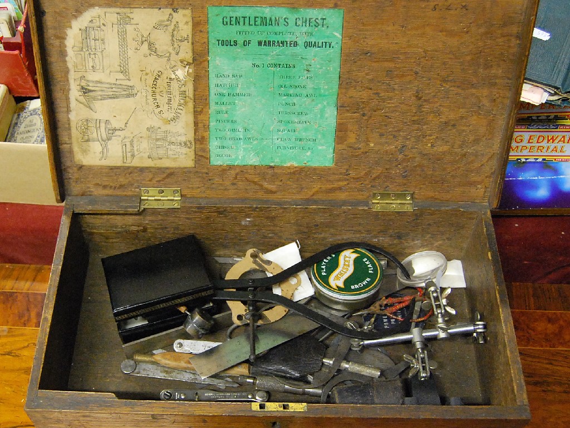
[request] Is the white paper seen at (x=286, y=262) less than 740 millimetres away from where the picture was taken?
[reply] no
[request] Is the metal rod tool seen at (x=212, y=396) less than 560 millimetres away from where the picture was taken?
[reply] no
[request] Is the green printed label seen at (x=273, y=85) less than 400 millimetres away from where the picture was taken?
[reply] no
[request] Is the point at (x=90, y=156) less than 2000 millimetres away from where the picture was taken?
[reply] yes
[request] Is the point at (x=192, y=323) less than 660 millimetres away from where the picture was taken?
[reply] no
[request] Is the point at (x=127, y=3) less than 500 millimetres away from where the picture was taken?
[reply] no
